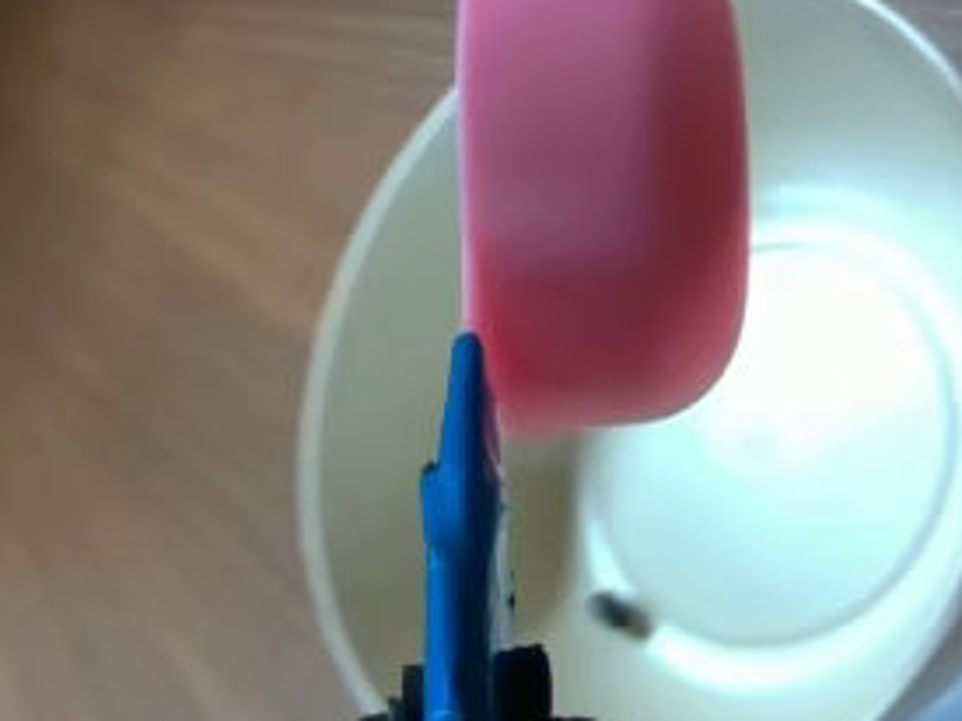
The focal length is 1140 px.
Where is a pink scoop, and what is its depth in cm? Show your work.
Location: (596, 50)
Opposite edges: (464, 173), (747, 161)
Apparent size = sqrt((747 - 464)^2 + (173 - 161)^2) = 283 px
Actual size ≈ 3.3 cm
Depth = focal length * actual size / apparent size = 1140 * 3.3 / 283 = 13.3 cm
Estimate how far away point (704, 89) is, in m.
0.127
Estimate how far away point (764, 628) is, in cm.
24.9
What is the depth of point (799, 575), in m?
0.246
